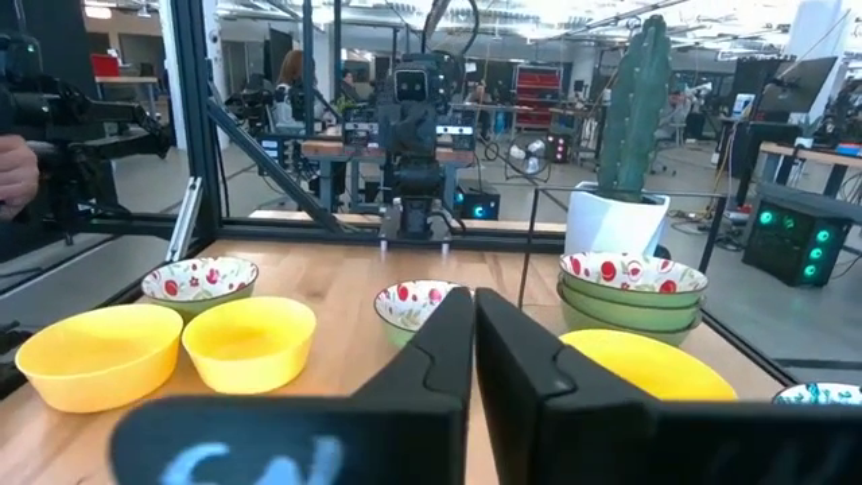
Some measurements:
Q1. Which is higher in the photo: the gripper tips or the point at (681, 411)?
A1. the gripper tips

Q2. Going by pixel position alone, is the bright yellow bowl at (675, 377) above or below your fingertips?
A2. below

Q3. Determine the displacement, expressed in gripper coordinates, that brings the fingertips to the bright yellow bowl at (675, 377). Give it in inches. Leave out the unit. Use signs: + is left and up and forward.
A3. -6.8, -6.0, 6.6

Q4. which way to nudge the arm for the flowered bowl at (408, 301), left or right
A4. left

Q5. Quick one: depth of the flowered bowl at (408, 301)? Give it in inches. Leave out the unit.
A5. 19.9

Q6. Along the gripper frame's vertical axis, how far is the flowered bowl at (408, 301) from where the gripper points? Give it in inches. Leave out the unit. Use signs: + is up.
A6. -7.5

